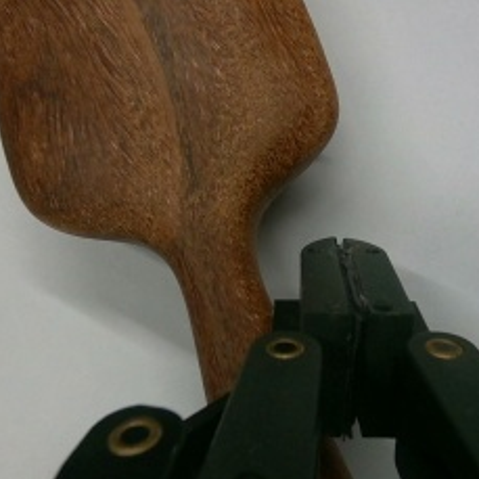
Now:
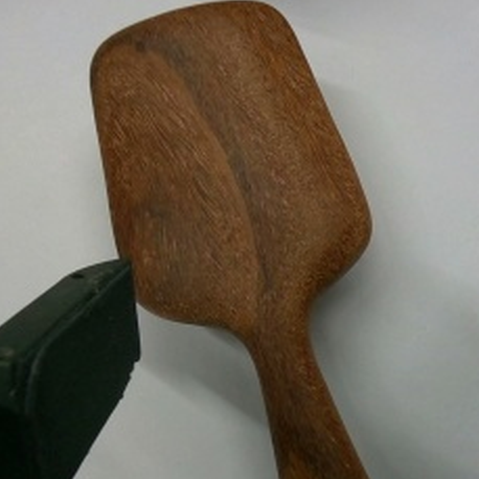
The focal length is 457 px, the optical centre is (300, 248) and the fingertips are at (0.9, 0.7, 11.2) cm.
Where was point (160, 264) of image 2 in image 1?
[53, 160]
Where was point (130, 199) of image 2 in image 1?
[15, 76]
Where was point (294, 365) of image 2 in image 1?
[231, 287]
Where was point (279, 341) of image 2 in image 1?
[210, 257]
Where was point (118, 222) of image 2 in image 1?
[1, 108]
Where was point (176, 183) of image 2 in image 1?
[73, 50]
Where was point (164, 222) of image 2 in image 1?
[57, 104]
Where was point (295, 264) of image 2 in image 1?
[232, 155]
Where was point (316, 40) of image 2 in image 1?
out of view
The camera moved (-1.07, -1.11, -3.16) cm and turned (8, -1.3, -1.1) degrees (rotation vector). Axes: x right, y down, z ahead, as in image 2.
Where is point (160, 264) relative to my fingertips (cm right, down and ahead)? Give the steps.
Match in image 1: (53, 160)
Lens distortion: small
Without the rotation = (53, 160) rotated by (-8, 1.3, 1.1) degrees = (71, 221)
Shift in x = 71 − 160 = -89 px
Pixels from centre = 71 − 300 = -229 px
Depth = (focal length × move right − pixels from centre × move ahead) ÷ shift = (457 × (-1.07) − (-229) × (-3.16)) ÷ (-89) = (-488.99 − 723.64) ÷ (-89) = -1212.63 ÷ (-89) = 13.6 cm
Right of the camera = (x − centre x) × depth ÷ focal length = (160 − 300) × 13.6 ÷ 457 = -4.2 cm
Down from the camera = (y − centre y) × depth ÷ focal length = (264 − 248) × 13.6 ÷ 457 = 0.5 cm
From the fingertips = (right, down, depth) − fingertips = (-4.2, 0.5, 13.6) − (0.9, 0.7, 11.2) = (-5.1, -0.2, 2.4) cm
Would closing now pinch that exact spot? no
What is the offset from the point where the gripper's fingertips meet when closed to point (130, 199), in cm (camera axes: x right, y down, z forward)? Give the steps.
Match in image 1: (15, 76)
Lens distortion: small
Without the rotation = (15, 76) rotated by (-8, 1.3, 1.1) degrees = (43, 142)
Shift in x = 43 − 130 = -87 px
Pixels from centre = 43 − 300 = -257 px
Depth = (focal length × move right − pixels from centre × move ahead) ÷ shift = (457 × (-1.07) − (-257) × (-3.16)) ÷ (-87) = (-488.99 − 812.12) ÷ (-87) = -1301.11 ÷ (-87) = 15.0 cm
Right of the camera = (x − centre x) × depth ÷ focal length = (130 − 300) × 15.0 ÷ 457 = -5.6 cm
Down from the camera = (y − centre y) × depth ÷ focal length = (199 − 248) × 15.0 ÷ 457 = -1.6 cm
From the fingertips = (right, down, depth) − fingertips = (-5.6, -1.6, 15.0) − (0.9, 0.7, 11.2) = (-6.5, -2.3, 3.8) cm
Would closing now pinch that exact spot? no
